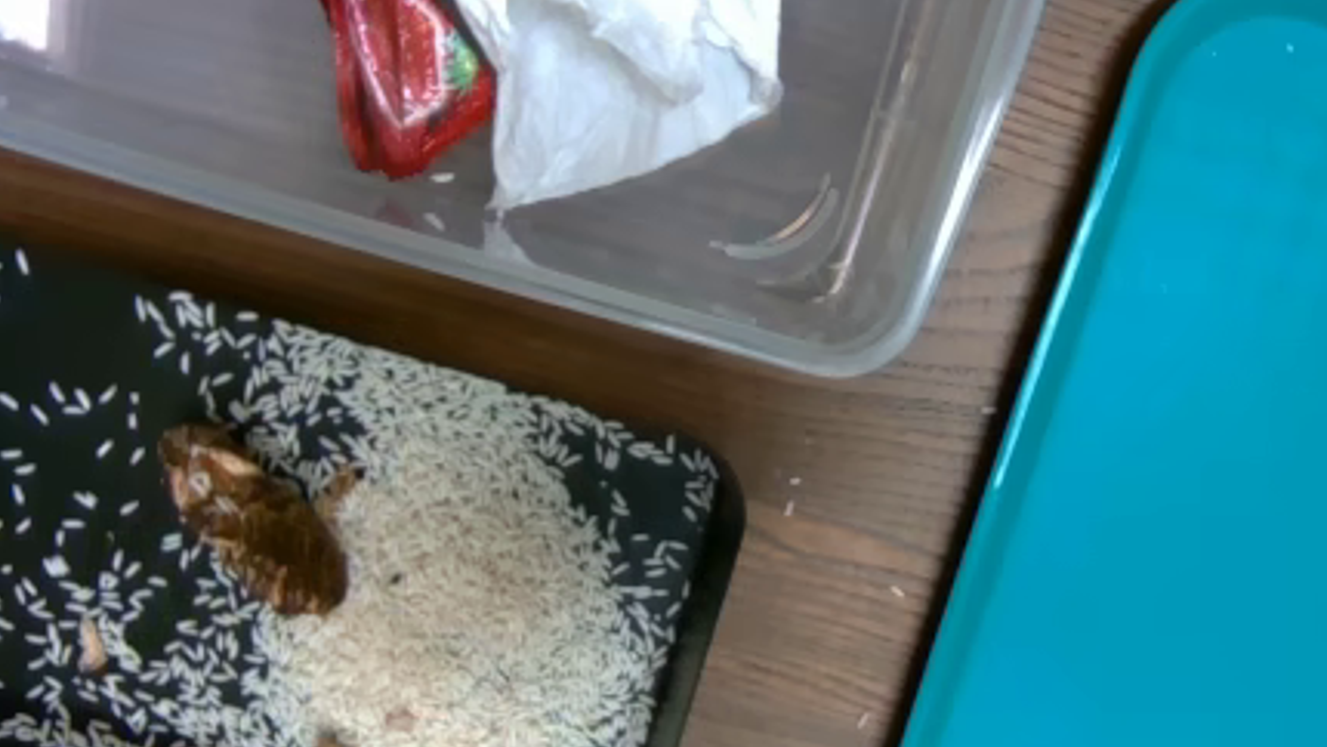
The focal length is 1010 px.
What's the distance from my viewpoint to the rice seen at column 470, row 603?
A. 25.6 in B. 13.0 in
B
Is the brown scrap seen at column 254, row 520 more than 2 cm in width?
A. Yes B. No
A
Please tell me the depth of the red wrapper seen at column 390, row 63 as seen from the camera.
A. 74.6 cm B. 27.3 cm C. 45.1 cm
B
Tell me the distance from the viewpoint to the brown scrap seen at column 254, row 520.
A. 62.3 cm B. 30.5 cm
B
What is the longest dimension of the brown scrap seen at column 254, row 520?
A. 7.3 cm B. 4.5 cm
A
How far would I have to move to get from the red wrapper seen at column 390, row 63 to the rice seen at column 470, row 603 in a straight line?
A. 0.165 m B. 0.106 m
A
